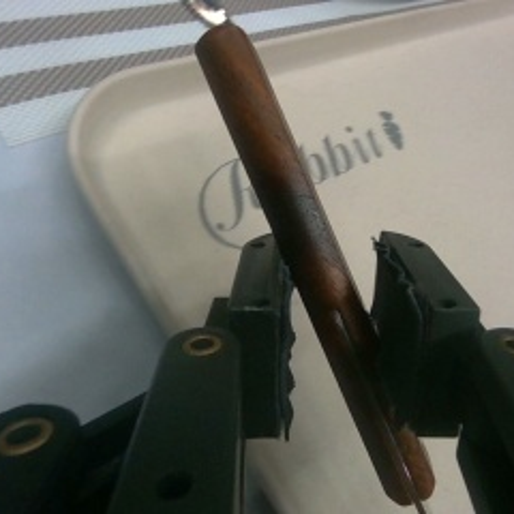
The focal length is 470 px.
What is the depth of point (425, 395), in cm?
7.7
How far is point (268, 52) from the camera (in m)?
0.17
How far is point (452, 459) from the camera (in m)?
0.13
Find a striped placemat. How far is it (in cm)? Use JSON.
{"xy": [48, 54], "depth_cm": 15.4}
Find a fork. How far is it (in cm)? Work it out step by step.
Pixel: (307, 258)
Edge pixels: (288, 263), (337, 242)
Size in the image = √((337 − 288)² + (263 − 242)²) = 53 px
Actual size ≈ 1.0 cm
Distance from the camera = focal length × actual size / size in the image = 470 × 1.0 / 53 = 8.9 cm
